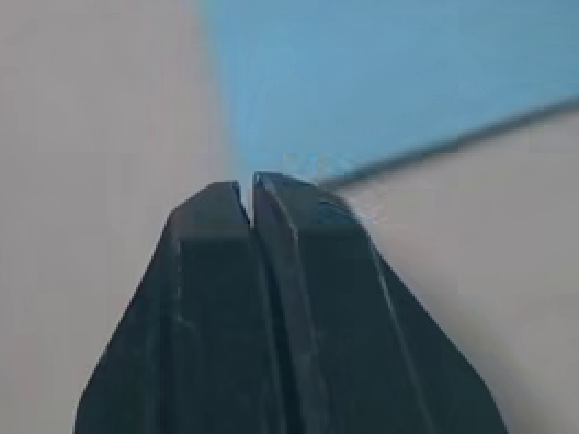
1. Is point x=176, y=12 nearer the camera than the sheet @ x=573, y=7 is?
no
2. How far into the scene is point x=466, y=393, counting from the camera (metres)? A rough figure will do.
around 0.07 metres
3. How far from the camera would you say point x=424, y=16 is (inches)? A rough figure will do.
around 5 inches
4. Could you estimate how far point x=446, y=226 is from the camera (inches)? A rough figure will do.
around 4 inches
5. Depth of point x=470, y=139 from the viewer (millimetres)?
around 109 millimetres
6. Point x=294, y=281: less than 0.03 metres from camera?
no
